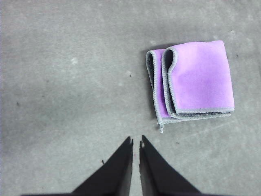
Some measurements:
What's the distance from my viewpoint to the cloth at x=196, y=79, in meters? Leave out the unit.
0.285

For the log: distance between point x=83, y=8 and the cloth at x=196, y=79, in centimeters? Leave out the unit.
20.1

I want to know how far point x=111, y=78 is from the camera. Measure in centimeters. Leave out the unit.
26.9

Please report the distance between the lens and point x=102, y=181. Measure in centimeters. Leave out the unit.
7.5

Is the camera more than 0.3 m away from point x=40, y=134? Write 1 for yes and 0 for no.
0

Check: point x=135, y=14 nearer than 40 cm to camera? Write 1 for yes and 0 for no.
1

